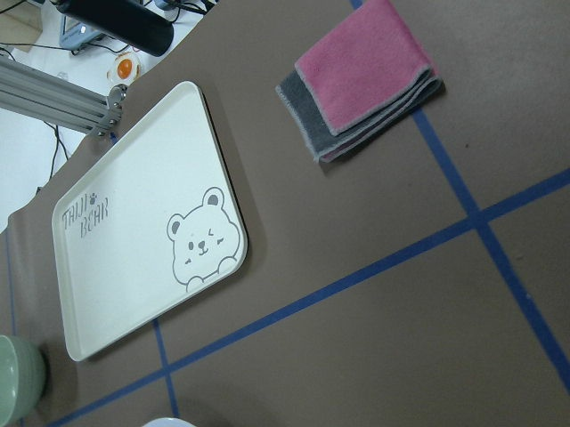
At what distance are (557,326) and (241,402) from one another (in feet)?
0.967

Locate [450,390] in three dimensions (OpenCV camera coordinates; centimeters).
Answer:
(12.4, 13.5, 30.9)

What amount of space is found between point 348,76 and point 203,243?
247 millimetres

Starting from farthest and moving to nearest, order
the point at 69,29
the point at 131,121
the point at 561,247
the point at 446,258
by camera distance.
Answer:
the point at 69,29 → the point at 131,121 → the point at 446,258 → the point at 561,247

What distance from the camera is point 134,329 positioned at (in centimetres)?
53.1

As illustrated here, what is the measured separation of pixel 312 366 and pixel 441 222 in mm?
174

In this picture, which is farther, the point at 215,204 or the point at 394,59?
the point at 215,204

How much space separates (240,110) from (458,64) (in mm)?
242

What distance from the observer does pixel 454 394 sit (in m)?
0.306

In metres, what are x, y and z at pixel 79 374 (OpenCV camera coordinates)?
(-0.302, 0.240, 0.602)

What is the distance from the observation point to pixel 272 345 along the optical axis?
1.338ft

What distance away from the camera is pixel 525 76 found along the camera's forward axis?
308 millimetres

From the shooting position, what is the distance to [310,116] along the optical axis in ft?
1.336

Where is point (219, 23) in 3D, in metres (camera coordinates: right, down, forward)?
(-0.084, -0.243, 0.528)

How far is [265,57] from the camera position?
47.0 cm

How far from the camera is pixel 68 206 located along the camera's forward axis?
68.6 centimetres

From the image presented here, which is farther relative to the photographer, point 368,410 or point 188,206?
point 188,206

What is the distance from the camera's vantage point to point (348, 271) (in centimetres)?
37.1

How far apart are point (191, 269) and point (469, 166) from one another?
324mm

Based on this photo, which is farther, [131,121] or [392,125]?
[131,121]

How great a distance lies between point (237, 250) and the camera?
0.449 meters

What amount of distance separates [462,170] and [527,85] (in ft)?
0.250

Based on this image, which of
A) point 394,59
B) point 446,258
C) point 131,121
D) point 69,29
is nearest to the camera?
point 446,258
